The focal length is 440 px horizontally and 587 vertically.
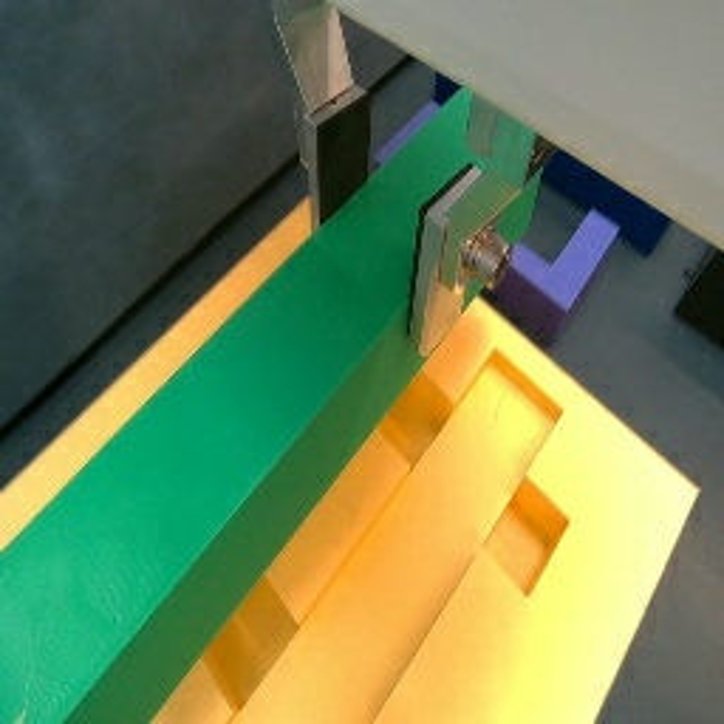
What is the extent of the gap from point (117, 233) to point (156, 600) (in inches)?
10.05

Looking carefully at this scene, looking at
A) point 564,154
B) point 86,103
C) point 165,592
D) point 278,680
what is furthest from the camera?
point 564,154

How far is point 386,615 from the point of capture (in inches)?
7.37

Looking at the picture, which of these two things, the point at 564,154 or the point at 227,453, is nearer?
the point at 227,453

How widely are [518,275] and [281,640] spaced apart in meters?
0.207

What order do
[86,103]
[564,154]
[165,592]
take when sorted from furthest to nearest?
[564,154]
[86,103]
[165,592]

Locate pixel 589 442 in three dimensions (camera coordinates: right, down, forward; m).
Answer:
(0.109, 0.027, 0.204)

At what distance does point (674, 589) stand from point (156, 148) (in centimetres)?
37.1

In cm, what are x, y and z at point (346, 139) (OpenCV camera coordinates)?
(-0.2, -5.2, 13.5)

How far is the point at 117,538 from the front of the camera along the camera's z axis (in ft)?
0.332

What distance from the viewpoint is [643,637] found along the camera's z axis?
218mm

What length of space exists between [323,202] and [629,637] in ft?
0.555

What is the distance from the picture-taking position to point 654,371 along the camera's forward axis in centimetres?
27.7

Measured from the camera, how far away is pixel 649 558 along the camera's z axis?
0.597 ft

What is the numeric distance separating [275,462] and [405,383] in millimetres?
58

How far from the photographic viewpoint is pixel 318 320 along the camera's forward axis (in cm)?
12.6

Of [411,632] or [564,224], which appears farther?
[564,224]

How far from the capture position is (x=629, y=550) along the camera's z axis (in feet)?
0.602

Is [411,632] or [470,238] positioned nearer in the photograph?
[470,238]

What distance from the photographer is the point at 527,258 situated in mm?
279

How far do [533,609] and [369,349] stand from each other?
0.380ft

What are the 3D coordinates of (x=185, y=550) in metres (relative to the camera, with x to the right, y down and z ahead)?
(-0.038, 0.032, 0.100)

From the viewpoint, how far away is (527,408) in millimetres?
223
